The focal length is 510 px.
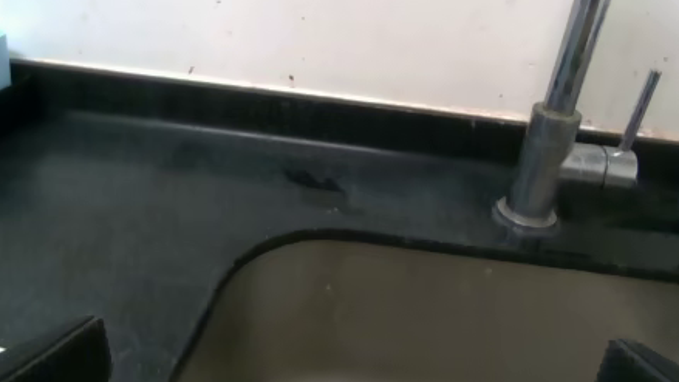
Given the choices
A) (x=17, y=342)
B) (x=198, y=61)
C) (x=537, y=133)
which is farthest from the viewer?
(x=198, y=61)

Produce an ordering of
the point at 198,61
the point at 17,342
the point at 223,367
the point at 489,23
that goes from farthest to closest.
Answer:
the point at 198,61, the point at 489,23, the point at 223,367, the point at 17,342

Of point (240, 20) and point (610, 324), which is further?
point (240, 20)

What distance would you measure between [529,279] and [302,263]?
0.18m

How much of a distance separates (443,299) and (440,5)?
0.841ft

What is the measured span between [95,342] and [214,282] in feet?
0.79

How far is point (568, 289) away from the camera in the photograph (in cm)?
39.0

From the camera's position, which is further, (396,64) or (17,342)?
(396,64)

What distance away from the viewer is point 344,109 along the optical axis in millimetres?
484

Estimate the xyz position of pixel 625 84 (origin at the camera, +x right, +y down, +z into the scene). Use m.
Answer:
(0.268, -0.100, 0.462)

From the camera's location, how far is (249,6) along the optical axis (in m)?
0.47

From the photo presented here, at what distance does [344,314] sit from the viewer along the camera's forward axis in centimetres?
42.6

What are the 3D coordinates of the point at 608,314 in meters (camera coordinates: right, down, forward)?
(0.213, 0.098, 0.396)

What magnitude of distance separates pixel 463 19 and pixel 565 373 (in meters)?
0.32

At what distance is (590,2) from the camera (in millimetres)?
336

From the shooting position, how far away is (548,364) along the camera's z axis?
0.43 metres

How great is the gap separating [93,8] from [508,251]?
0.44 metres

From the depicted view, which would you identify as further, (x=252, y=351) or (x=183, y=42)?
(x=183, y=42)

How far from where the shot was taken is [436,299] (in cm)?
40.7

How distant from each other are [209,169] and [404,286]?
0.20 meters

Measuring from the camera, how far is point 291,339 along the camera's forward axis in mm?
427

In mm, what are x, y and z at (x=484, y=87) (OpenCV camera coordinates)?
(139, -99, 478)

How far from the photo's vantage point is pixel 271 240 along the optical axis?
374mm
